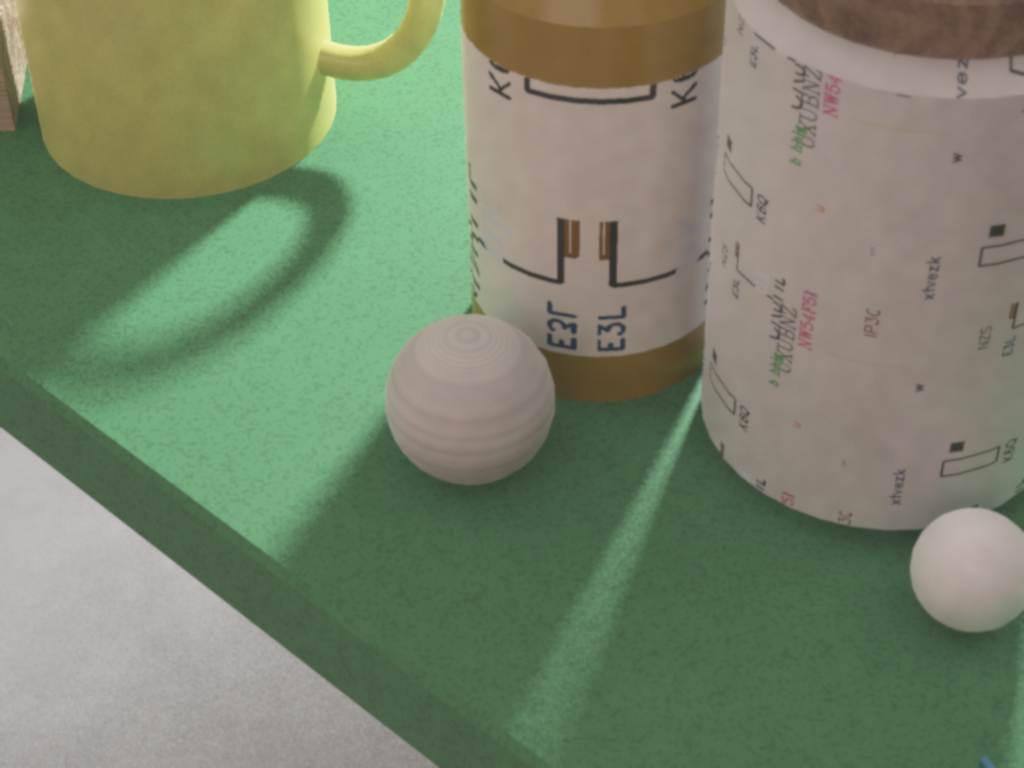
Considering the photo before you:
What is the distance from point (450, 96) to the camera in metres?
0.590

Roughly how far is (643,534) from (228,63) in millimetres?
179

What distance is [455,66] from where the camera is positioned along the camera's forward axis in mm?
603

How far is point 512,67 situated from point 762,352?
3.27 inches

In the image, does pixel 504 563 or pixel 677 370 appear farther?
pixel 677 370

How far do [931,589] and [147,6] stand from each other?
0.251 meters

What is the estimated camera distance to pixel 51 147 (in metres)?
0.567

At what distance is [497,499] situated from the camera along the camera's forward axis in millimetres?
463

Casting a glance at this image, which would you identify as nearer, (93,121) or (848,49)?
(848,49)

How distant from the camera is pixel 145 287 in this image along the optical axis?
524mm

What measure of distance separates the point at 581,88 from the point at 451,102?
6.53 inches

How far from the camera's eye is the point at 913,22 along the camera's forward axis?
1.190 ft

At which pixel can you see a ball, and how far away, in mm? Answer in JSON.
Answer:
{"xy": [470, 399], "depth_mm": 440}

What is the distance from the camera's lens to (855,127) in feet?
1.241

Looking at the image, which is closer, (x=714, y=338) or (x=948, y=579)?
(x=948, y=579)

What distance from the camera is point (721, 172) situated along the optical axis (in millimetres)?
424

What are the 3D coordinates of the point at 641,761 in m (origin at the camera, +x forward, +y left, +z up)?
(0.405, -0.027, -0.078)

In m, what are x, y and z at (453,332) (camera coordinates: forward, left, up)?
(0.447, 0.013, 0.012)
